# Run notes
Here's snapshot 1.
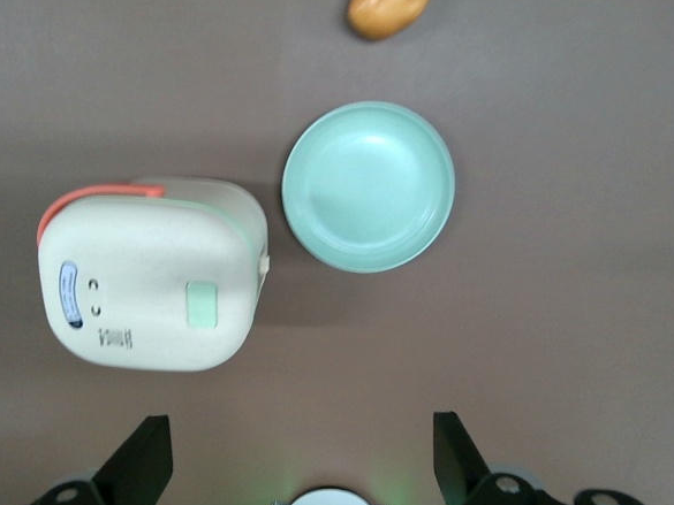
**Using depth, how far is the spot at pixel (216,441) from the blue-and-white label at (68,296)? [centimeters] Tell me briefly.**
My estimate is 38.0 cm.

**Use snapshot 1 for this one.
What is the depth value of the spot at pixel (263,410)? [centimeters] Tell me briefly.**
The spot at pixel (263,410) sits about 64.8 cm away.

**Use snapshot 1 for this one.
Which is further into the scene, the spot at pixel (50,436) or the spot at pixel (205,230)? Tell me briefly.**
The spot at pixel (50,436) is further away.

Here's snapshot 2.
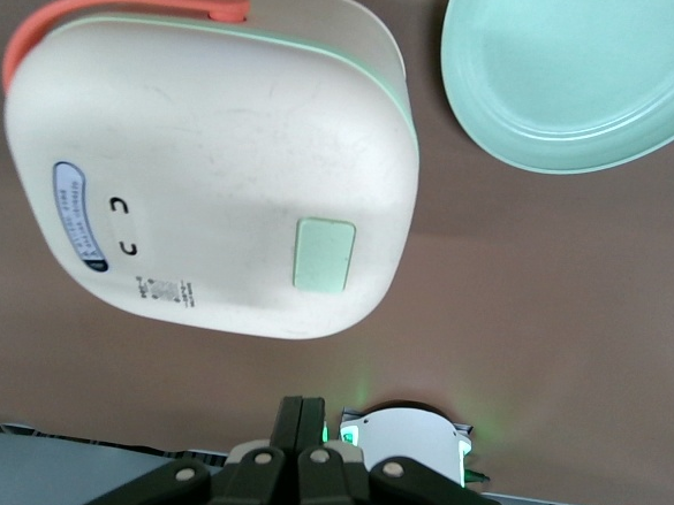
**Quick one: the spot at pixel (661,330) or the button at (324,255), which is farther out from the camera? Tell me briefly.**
The spot at pixel (661,330) is deeper.

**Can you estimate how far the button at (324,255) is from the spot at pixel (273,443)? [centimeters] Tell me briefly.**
Around 10.1 cm.

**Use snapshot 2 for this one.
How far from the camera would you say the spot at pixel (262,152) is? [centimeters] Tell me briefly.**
It's roughly 17.6 cm from the lens.

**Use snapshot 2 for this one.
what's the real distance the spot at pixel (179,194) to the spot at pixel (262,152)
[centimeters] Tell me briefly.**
Close to 4.4 cm.

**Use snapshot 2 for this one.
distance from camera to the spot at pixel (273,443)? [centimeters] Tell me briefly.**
Roughly 11.8 cm.

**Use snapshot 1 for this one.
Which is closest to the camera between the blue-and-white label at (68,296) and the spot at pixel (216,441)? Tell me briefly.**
I'd say the blue-and-white label at (68,296).

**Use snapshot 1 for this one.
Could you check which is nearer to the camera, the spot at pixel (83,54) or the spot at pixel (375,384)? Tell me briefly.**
Looks like the spot at pixel (83,54).

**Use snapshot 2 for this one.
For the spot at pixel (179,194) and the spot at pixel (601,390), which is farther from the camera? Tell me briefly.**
That would be the spot at pixel (601,390).

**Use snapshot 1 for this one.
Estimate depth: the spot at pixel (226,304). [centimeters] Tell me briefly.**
About 39.1 cm from the camera.

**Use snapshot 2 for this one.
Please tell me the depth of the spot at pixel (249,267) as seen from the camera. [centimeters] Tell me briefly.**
About 21.4 cm.

